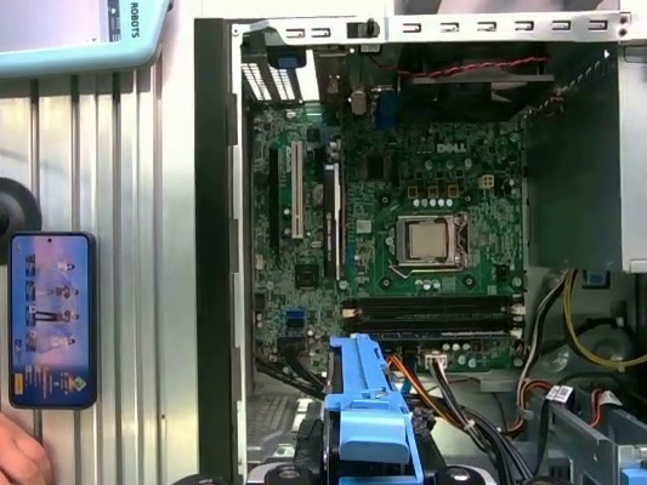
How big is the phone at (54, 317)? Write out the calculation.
True span ~ 16.3 cm
Endpoints: (54, 233), (54, 408)
Span in the image = 408 - 233 = 175 px
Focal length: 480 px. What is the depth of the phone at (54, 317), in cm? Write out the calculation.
Distance from the camera = focal length * true span / span in the image = 480 * 16.3 / 175 = 44.7 cm
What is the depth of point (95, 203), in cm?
45.7
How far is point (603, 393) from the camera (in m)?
0.380
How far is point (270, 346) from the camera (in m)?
0.431
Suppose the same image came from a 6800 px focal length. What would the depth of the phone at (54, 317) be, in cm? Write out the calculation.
Distance from the camera = focal length * true span / span in the image = 6800 * 16.3 / 175 = 633.4 cm
